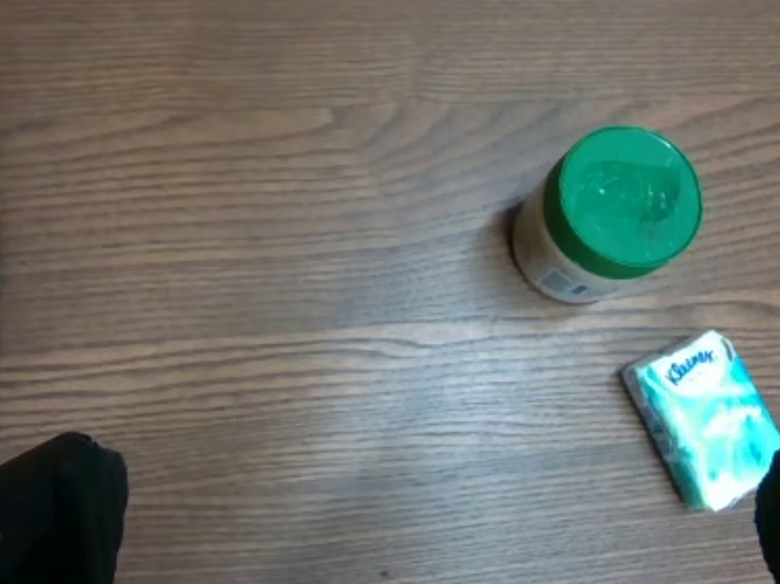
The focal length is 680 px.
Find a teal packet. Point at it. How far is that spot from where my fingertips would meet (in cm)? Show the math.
Where the fingertips would meet: at (430, 475), depth ≈ 9.5 cm
Teal packet: at (716, 434), depth ≈ 32.3 cm
Forward = object depth − fingertip depth = 32.3 − 9.5 = 22.8 cm
Right of the fingertips ≈ 13.5 cm
Down from the fingertips ≈ 6.2 cm
Distance = √(forward² + right² + down²) = √(22.8² + 13.5² + 6.2²) = 27.2 cm
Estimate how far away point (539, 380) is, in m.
0.349
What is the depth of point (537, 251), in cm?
32.5
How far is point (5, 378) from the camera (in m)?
0.316
